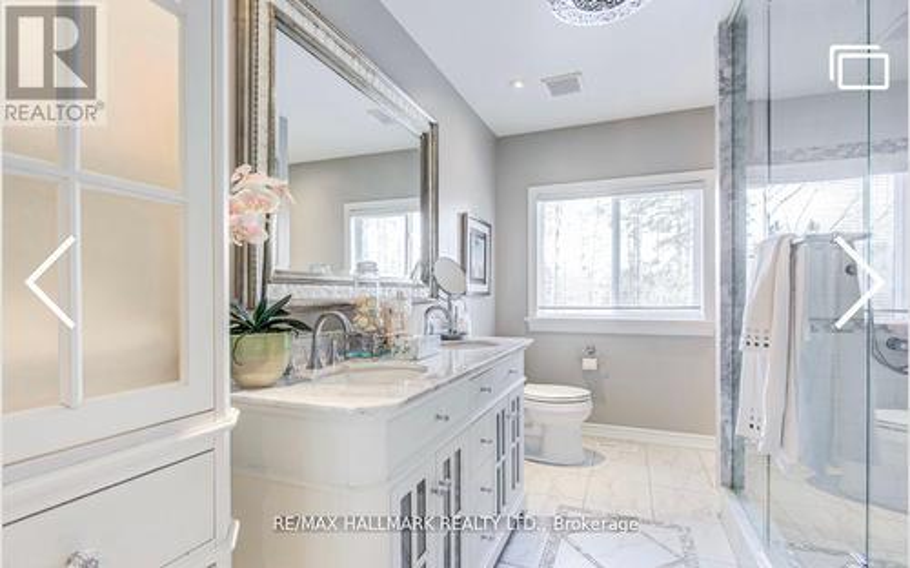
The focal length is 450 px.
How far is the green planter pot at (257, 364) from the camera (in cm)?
113.0
